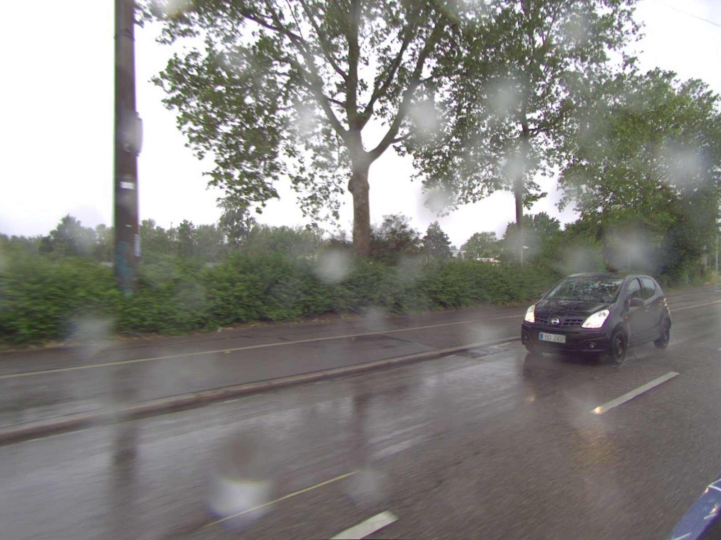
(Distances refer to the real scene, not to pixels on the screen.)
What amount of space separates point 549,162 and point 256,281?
64.6 ft

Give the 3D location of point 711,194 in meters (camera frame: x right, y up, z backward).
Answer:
(21.85, 4.55, -27.65)

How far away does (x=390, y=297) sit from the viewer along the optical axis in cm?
1268

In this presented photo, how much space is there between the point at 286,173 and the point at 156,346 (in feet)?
30.2

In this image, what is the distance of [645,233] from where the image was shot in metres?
26.6

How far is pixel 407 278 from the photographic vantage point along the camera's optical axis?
13.5 m

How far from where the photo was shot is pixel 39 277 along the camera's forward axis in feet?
25.9

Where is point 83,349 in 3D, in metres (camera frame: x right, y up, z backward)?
(-4.60, -1.28, -7.47)

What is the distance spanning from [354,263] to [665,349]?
320 inches

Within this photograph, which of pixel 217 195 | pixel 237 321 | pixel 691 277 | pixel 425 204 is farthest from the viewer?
pixel 691 277

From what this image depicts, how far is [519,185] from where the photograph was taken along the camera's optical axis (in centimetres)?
1992

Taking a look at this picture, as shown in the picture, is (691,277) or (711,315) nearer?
(711,315)

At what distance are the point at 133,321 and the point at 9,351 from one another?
1954 mm

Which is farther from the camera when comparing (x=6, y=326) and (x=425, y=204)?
(x=425, y=204)

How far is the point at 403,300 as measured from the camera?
13017mm

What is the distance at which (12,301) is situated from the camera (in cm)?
737

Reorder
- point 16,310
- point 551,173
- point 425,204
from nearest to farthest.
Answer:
point 16,310 < point 425,204 < point 551,173

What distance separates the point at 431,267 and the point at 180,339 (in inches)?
379

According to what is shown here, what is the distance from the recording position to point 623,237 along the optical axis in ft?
91.4

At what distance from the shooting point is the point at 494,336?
959 centimetres

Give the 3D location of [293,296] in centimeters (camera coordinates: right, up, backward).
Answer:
(-164, -62, -1095)

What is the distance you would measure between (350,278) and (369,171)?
4.09 metres

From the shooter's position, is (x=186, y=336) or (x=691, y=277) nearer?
(x=186, y=336)
